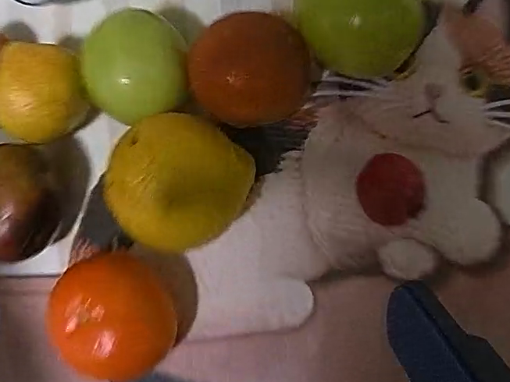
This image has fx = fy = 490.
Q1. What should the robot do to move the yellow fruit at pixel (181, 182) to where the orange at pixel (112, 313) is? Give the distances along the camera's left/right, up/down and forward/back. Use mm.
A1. 31 to the left, 60 down, 8 forward

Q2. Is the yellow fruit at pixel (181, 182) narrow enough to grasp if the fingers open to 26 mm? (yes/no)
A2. no

